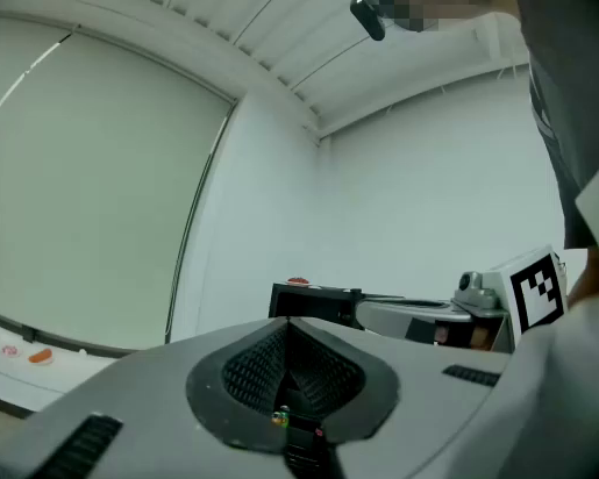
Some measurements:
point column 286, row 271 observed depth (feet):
4.5
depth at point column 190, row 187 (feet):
3.3
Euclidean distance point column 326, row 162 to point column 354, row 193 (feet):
1.7
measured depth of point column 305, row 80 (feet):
4.4
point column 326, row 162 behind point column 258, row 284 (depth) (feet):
1.9
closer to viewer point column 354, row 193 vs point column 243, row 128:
point column 243, row 128
